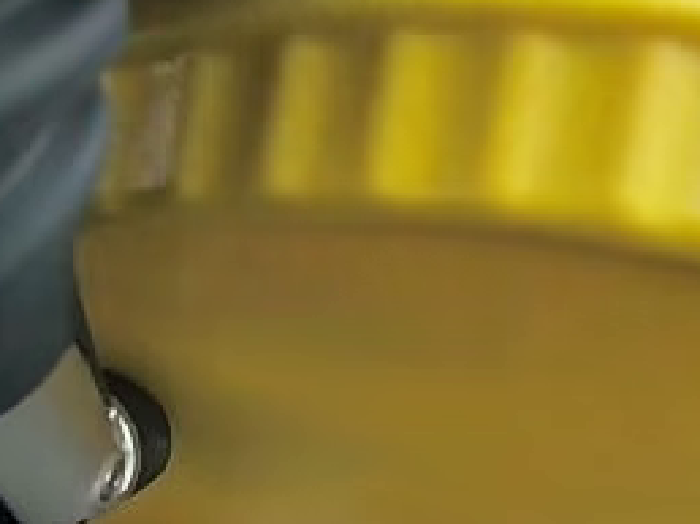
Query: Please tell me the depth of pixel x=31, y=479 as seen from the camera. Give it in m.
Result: 0.085
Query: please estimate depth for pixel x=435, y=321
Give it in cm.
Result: 9.1
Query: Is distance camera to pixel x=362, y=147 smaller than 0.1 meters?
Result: yes
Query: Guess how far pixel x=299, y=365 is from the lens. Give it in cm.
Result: 10.6
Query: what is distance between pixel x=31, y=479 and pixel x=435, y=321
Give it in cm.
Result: 4.5
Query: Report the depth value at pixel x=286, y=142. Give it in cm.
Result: 6.4
